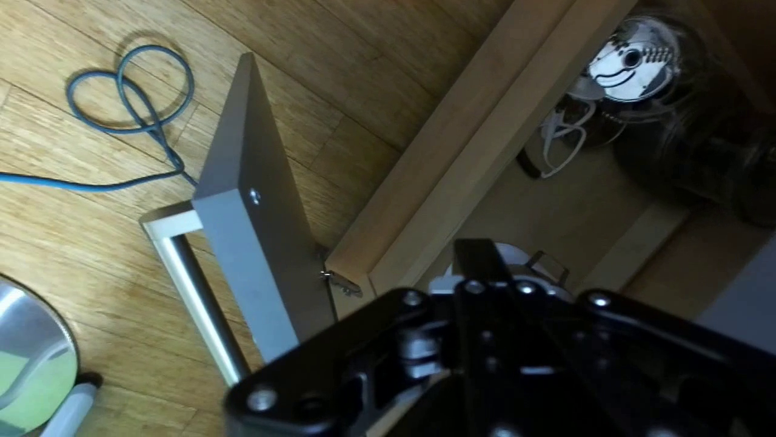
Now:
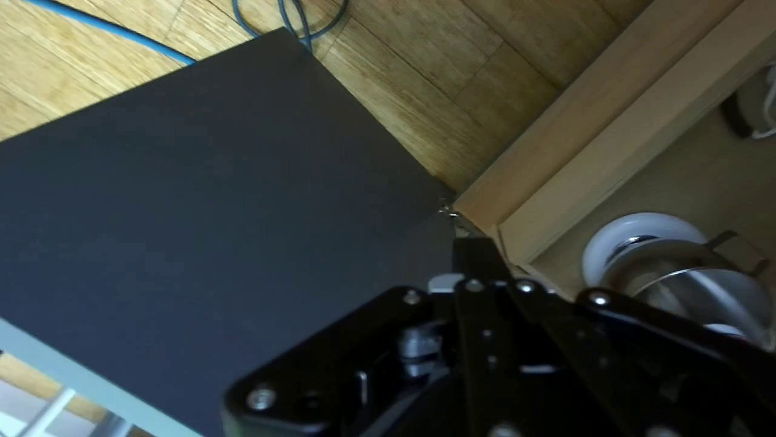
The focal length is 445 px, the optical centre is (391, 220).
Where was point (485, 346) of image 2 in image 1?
on the gripper
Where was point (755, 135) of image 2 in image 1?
[543, 175]
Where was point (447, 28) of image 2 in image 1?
[293, 107]
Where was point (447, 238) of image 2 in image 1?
[324, 298]
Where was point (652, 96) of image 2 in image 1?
[467, 155]
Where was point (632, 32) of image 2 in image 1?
[443, 106]
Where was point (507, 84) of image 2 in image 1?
[354, 149]
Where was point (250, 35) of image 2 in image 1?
[91, 127]
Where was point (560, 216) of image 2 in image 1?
[415, 262]
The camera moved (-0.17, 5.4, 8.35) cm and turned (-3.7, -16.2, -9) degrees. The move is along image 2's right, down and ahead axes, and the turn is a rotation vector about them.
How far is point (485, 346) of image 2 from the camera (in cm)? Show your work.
Match in image 1: it moves with the camera, so can't triangulate
Depth ≈ 9.4 cm
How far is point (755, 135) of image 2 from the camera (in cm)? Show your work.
Match in image 1: (543, 175)
Lens distortion: small
Without the rotation = (543, 175) rotated by (3.7, 16.2, 9) degrees = (714, 176)
Disparity in x = 714 − 755 = -41 px
Pixels from centre = 714 − 391 = 323 px
Depth = (focal length × move right − pixels from centre × move ahead) / disparity = (445 × (-0.17) − 323 × 8.35) / (-41) = (-75.65 − 2697.05) / (-41) = -2772.7 / (-41) = 67.6 cm
